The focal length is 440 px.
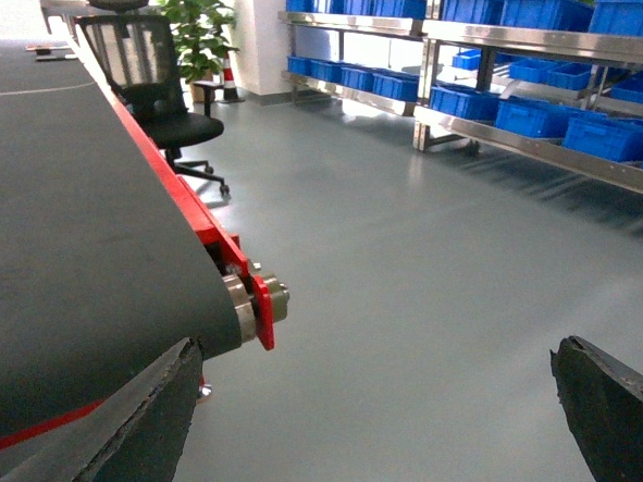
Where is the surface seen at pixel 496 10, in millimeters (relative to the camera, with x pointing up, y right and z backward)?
(1367, 1035, -2569)

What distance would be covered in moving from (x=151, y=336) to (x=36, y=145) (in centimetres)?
72.1

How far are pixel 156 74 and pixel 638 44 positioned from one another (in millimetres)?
2446

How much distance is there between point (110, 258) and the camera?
0.548m

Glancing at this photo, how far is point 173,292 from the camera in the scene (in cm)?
49.0

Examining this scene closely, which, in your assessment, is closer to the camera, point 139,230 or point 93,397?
point 93,397

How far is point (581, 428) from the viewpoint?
8.8 centimetres

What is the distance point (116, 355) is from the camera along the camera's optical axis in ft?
1.431

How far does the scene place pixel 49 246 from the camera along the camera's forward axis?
574 millimetres

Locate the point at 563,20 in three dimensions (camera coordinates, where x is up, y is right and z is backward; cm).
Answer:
(115.4, 125.9, -225.3)

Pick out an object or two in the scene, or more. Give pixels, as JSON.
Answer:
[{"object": "floor", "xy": [416, 275]}]

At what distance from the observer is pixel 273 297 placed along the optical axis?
52.0 cm

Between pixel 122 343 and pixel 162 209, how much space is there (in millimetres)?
277

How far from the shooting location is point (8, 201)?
0.701 m

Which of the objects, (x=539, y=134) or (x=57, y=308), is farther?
(x=539, y=134)

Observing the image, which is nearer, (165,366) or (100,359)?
(165,366)

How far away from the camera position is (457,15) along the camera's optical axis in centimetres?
272.6

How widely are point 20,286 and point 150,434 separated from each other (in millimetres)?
517
